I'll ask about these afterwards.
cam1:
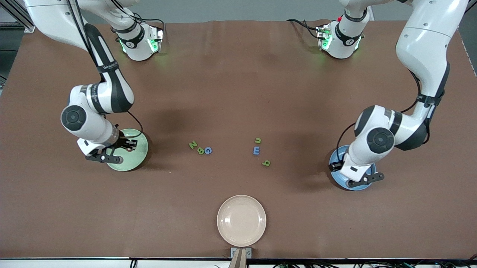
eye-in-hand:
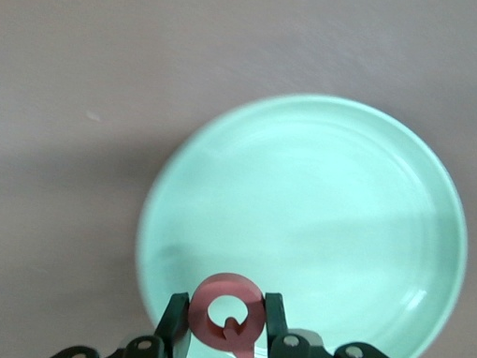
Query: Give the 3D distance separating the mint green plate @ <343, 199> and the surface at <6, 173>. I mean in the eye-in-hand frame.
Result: 215 millimeters.
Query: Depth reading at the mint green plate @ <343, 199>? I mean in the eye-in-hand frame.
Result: 232 millimeters.
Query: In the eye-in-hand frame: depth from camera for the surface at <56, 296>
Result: 247 millimeters.
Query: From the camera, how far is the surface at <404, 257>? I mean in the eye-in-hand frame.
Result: 237 millimeters.
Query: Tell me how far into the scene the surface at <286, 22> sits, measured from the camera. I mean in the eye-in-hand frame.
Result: 217 millimeters.
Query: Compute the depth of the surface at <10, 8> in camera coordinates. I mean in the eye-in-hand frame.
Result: 217 millimeters.
